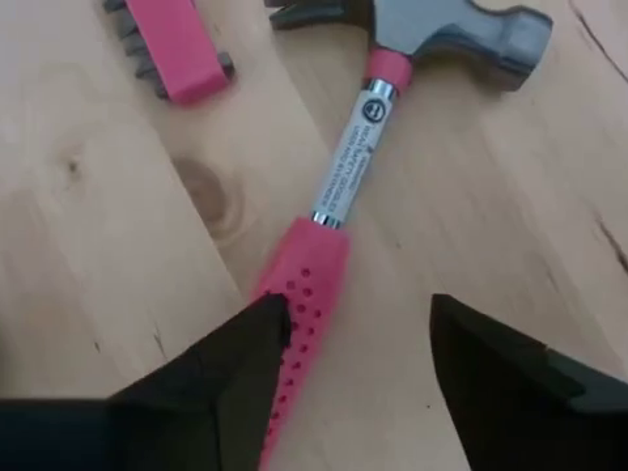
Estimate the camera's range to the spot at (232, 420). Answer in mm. 66 millimetres.
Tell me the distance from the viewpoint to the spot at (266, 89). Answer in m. 0.100 metres.
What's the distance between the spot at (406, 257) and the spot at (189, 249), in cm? 5.2 centimetres.
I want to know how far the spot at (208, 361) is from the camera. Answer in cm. 6.8 centimetres.
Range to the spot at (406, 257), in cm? 10.0 centimetres.
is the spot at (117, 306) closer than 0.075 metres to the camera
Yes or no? No.
